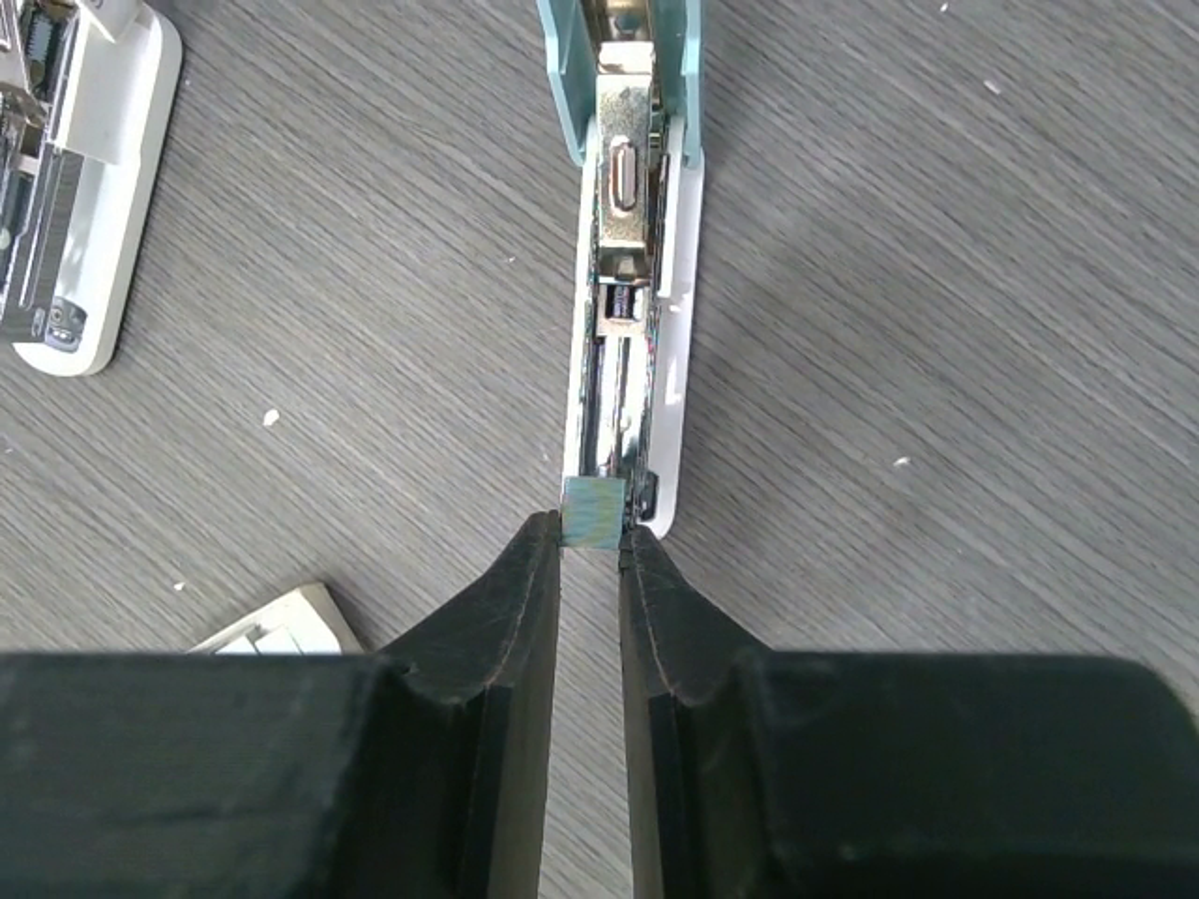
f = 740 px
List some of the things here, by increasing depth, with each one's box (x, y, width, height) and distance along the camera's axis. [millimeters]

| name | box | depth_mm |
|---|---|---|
| white metal stapler | [538, 0, 166, 549] | 139 |
| white metal stapler | [0, 0, 182, 376] | 183 |

